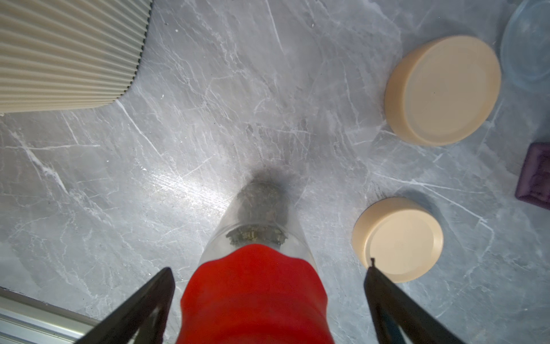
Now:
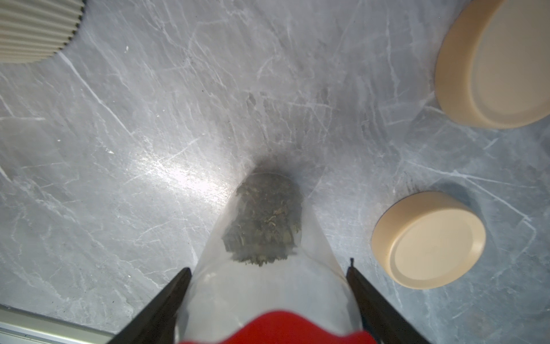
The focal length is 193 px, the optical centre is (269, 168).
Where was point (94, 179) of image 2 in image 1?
[130, 190]
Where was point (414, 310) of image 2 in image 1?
hidden
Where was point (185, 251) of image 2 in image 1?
[197, 251]
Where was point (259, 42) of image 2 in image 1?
[254, 89]
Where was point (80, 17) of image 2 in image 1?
[133, 77]
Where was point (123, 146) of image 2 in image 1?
[154, 165]
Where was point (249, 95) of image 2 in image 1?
[248, 125]
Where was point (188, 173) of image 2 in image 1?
[202, 184]
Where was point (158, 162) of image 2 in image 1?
[179, 176]
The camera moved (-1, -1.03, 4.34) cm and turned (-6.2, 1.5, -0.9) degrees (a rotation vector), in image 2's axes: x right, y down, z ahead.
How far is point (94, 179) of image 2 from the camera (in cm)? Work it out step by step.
Match in image 1: (130, 190)
Lens distortion: small
Without the rotation = (130, 190) rotated by (6.2, -1.5, 0.9) degrees = (123, 167)
Disparity in x = 123 - 94 = 29 px
Pixels from centre = 123 - 269 = -146 px
Depth = (focal length × move right - pixels from centre × move ahead) / disparity = (193 × (-1) - (-146) × 4.34) / 29 = (-193 - (-633.64)) / 29 = 440.64 / 29 = 15.2 cm
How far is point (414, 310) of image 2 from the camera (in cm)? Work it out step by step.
Match in image 1: hidden, so can't triangulate
Depth ≈ 21.5 cm
